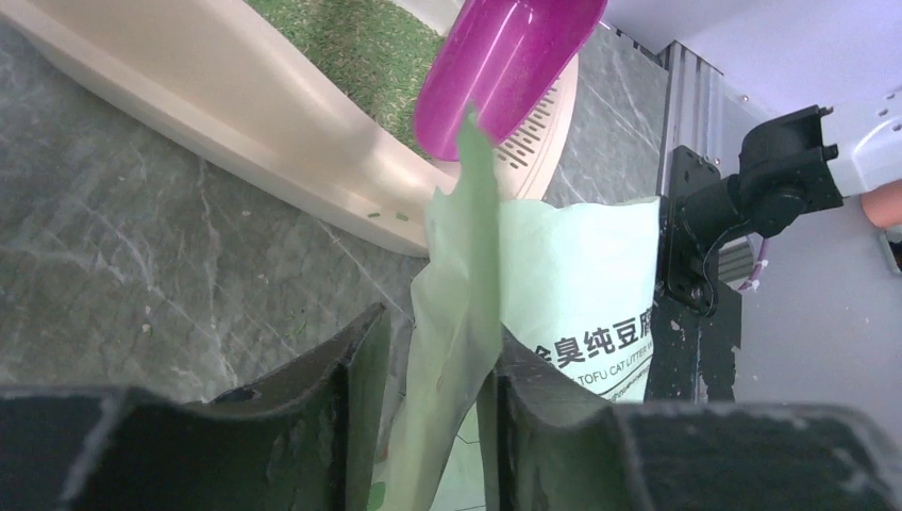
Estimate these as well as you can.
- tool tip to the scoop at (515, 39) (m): 0.14
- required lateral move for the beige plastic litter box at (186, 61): left
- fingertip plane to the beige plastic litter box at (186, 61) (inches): 5
